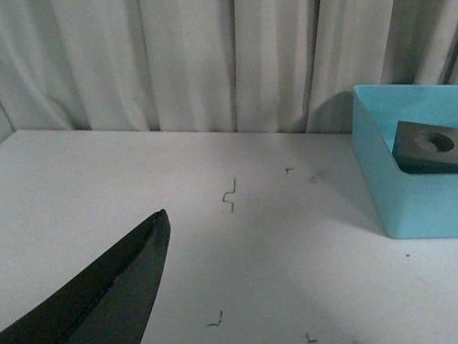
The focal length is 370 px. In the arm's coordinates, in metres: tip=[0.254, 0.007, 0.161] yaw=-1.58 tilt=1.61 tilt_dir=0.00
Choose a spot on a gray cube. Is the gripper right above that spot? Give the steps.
Gray cube: at (427, 149)
Where the gripper would land: below the image
Error right in the image ≈ 0.182 m
Error up in the image ≈ 0.314 m
Image right, in the arm's axes = (cos(yaw), sin(yaw)) = (cos(-1.58), sin(-1.58)) = (-0.009, -1.000)
Image up, in the arm's axes = (-sin(yaw), cos(yaw)) = (1.000, -0.009)
Move = error right * image right + error up * image up = 0.182 * (-0.009, -1.000) + 0.314 * (1.000, -0.009) = (0.312, -0.185) m
New position = tip + move = (0.254, 0.007) + (0.312, -0.185) = (0.566, -0.178) m
Distance to move = sqrt(0.312^2 + (-0.185)^2) = 0.363 m
Lined up (within 0.02 m)? 0.363 >= 0.02, so no
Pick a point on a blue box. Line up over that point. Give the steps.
Blue box: at (419, 205)
Where the gripper would land: below the image
Error right in the image ≈ 0.153 m
Error up in the image ≈ 0.239 m
Image right, in the arm's axes = (cos(yaw), sin(yaw)) = (cos(-1.58), sin(-1.58)) = (-0.009, -1.000)
Image up, in the arm's axes = (-sin(yaw), cos(yaw)) = (1.000, -0.009)
Move = error right * image right + error up * image up = 0.153 * (-0.009, -1.000) + 0.239 * (1.000, -0.009) = (0.238, -0.155) m
New position = tip + move = (0.254, 0.007) + (0.238, -0.155) = (0.492, -0.148) m
Distance to move = sqrt(0.238^2 + (-0.155)^2) = 0.284 m
Lined up already (within 0.02 m)? 0.284 >= 0.02, so no
